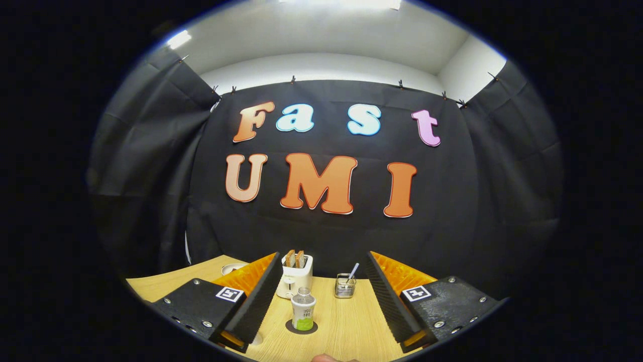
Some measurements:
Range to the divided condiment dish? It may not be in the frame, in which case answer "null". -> null
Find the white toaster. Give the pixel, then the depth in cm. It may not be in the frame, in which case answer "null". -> [295, 281], 44.6 centimetres
